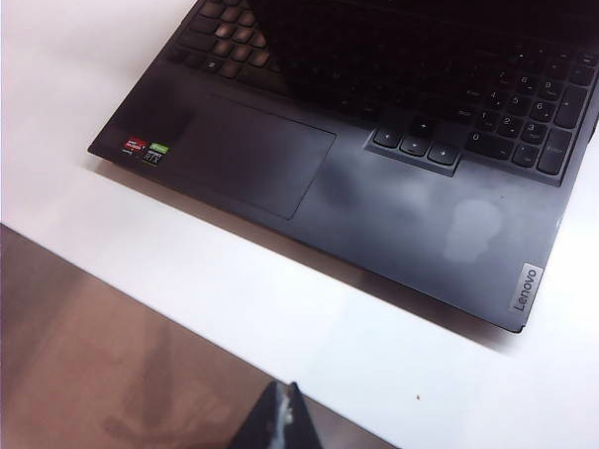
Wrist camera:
Q: whats the distance to the keypad from the gripper fingers
A: 28.9 cm, roughly.
Q: What's the straight-line gap from fingertip to the laptop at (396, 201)?
A: approx 21.5 cm
